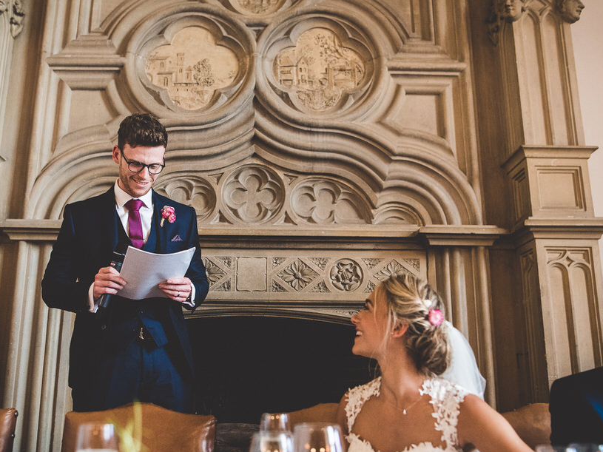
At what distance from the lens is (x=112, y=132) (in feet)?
11.8

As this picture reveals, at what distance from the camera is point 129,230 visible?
2489 mm

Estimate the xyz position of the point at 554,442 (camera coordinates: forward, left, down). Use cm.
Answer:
(185, -75, 64)

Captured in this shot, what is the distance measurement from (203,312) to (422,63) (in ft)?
6.51

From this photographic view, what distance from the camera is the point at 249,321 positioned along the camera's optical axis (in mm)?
3718

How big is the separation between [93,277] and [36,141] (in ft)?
4.57

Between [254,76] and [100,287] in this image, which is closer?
[100,287]

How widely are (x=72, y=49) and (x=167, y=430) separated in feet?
8.61

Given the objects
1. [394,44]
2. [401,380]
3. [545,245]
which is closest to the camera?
[401,380]

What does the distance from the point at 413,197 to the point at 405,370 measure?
6.05 feet

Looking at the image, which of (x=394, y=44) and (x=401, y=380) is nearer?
(x=401, y=380)

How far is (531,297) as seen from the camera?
3300 millimetres

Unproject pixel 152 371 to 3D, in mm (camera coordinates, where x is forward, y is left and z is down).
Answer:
(2368, 581, 569)

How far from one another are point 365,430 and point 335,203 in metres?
1.90

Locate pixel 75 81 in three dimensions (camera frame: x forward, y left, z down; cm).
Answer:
(367, 137, -87)

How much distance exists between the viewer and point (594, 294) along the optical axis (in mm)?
3220

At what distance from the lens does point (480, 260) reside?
343 cm

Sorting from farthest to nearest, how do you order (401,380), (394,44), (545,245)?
(394,44)
(545,245)
(401,380)

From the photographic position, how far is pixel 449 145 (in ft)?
12.1

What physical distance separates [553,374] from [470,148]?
1.36 m

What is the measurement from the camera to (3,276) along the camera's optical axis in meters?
3.31

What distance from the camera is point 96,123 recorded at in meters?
3.63

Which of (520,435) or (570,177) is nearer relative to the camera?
(520,435)
